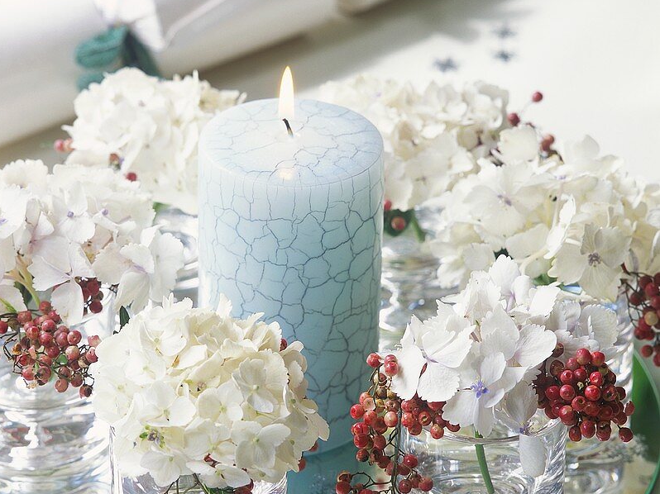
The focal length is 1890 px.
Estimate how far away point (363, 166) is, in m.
0.681
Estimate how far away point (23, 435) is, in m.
0.715
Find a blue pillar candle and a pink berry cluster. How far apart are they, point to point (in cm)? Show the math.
Blue pillar candle: pixel (298, 234), depth: about 67.6 cm
Pink berry cluster: pixel (398, 475), depth: about 68.8 cm
Offset in the image plane: about 9.5 cm
Depth offset = 68.8 - 67.6 = 1.2 cm
Distance = sqrt(offset in the image plane^2 + depth offset^2) = sqrt(9.5^2 + 1.2^2) = 9.6 cm
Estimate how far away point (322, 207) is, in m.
0.672
